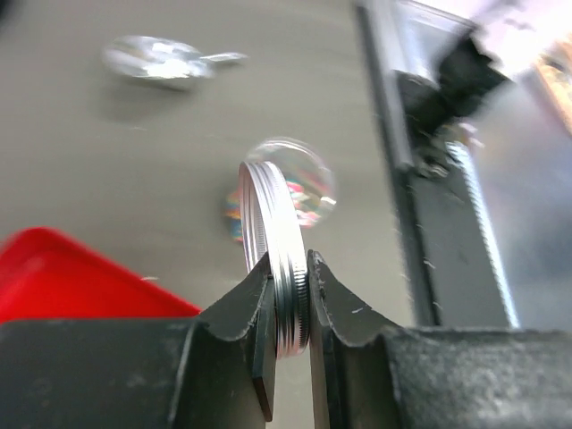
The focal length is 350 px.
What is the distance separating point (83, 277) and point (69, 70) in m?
0.238

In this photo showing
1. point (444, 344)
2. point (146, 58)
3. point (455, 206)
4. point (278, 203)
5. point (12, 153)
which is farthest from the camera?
point (455, 206)

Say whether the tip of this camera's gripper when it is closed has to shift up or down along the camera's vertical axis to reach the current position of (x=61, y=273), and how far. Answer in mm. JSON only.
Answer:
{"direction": "down", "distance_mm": 32}

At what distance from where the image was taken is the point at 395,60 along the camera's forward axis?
1.988 ft

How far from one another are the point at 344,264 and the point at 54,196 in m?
0.313

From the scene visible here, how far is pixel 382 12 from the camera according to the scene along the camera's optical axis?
0.652 meters

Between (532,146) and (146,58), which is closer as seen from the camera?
(146,58)

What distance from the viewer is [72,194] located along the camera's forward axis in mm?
337

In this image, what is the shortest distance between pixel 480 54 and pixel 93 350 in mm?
499

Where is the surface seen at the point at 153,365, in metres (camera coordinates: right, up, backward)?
(-0.013, -0.014, -0.032)

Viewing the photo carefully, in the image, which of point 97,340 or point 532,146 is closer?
point 97,340

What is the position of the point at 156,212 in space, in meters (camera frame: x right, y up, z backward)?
(-0.138, 0.003, -0.360)

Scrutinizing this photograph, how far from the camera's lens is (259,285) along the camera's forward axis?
0.339 feet

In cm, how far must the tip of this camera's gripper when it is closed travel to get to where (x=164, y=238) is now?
24.0

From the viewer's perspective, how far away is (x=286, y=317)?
11.2 cm

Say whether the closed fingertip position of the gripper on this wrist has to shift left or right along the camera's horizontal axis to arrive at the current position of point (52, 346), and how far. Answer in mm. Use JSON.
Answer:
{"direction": "left", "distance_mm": 24}

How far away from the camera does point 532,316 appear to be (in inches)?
19.17

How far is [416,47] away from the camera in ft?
2.112

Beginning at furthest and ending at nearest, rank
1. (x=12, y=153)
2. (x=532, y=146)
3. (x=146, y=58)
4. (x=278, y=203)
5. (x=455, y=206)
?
(x=532, y=146) → (x=455, y=206) → (x=146, y=58) → (x=12, y=153) → (x=278, y=203)

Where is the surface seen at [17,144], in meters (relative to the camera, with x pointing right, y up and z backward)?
(-0.266, 0.069, -0.336)

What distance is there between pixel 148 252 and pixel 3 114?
7.82 inches

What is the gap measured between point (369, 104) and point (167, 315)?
0.421 m

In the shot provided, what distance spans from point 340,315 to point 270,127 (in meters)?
0.401

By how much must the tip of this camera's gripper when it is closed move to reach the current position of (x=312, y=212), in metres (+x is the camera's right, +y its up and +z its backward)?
(0.019, 0.022, -0.177)

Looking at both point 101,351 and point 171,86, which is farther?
point 171,86

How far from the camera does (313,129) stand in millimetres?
481

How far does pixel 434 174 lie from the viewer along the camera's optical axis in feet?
1.715
